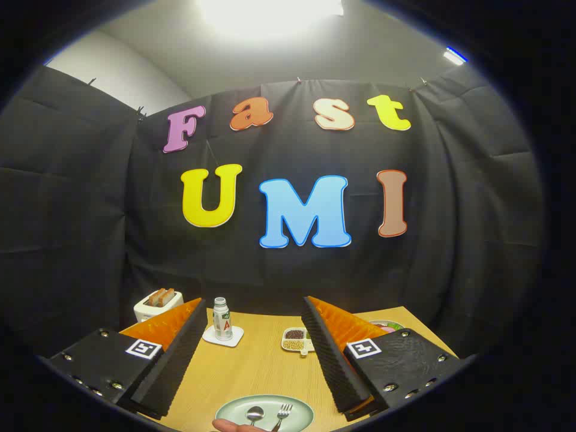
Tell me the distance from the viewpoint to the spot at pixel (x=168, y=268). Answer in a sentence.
It's about 32.6 inches away.
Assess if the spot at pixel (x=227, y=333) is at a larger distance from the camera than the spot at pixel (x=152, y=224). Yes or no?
no
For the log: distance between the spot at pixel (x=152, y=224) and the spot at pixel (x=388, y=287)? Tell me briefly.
Roughly 48.1 inches.
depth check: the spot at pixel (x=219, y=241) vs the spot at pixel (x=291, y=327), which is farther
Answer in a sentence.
It's the spot at pixel (x=219, y=241).
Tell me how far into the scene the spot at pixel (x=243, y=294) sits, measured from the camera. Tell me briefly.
About 31.3 inches from the camera.
